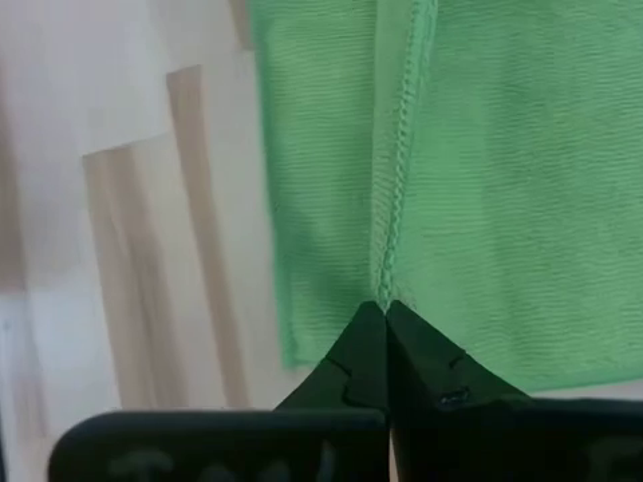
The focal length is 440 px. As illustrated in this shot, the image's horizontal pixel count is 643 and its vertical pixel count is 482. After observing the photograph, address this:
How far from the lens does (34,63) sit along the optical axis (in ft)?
0.64

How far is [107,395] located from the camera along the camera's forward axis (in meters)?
0.18

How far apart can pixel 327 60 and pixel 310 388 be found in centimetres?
13.6

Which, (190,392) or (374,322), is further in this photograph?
(190,392)

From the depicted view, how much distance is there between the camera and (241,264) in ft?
0.57

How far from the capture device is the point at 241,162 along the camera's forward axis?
17.8 cm

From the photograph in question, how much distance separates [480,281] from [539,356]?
0.105 feet

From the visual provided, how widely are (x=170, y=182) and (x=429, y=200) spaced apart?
0.10m

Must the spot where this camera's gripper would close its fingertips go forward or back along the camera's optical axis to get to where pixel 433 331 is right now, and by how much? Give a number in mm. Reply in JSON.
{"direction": "back", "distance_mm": 24}

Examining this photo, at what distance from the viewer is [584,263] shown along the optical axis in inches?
5.88

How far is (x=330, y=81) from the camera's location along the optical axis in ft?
0.54

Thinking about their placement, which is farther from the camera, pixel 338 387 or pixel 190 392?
pixel 190 392

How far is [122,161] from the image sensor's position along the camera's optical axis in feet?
0.60

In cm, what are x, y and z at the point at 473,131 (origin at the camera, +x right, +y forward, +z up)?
(5.5, 15.7, 4.0)

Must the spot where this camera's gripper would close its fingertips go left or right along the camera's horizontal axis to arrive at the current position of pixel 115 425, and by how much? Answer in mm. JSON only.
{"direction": "left", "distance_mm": 30}

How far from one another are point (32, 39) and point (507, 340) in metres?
0.23

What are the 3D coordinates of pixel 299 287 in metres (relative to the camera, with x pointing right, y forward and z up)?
(-0.008, 0.160, -0.017)

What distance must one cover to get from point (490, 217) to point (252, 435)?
13.8 centimetres

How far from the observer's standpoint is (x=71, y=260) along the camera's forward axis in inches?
7.22

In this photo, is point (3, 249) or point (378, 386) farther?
point (3, 249)

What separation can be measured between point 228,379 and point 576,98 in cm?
16.6

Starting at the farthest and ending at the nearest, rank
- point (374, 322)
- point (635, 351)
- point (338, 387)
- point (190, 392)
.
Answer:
point (190, 392) > point (635, 351) > point (374, 322) > point (338, 387)

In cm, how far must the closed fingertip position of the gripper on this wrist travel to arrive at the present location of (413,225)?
5.6

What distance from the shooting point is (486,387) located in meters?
0.06

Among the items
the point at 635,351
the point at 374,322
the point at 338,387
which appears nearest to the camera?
the point at 338,387

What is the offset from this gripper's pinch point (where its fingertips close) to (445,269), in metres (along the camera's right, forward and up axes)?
(0.031, 0.045, 0.009)

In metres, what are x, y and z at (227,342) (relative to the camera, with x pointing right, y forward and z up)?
(-0.037, 0.172, -0.040)
